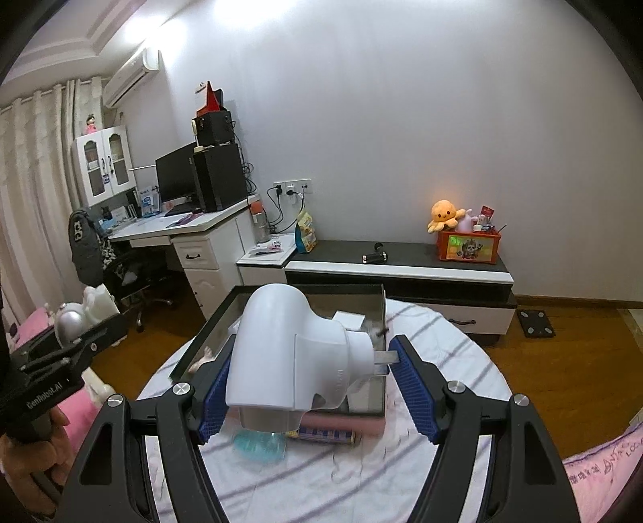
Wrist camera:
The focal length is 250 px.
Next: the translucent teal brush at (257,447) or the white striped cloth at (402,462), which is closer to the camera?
the white striped cloth
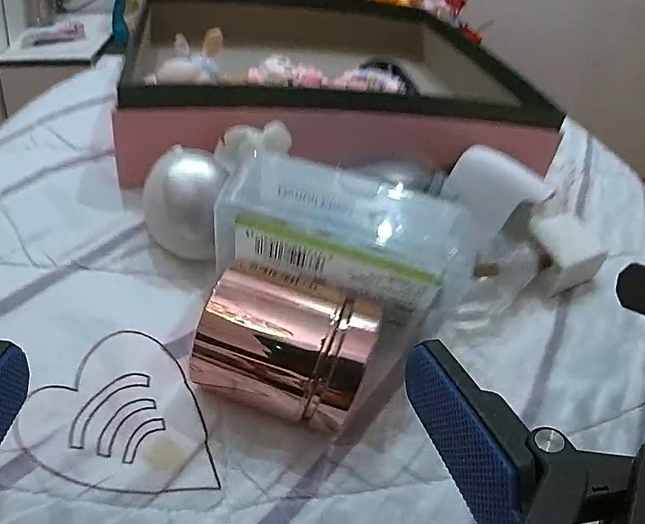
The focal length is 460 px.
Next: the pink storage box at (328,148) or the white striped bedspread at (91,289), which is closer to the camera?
the white striped bedspread
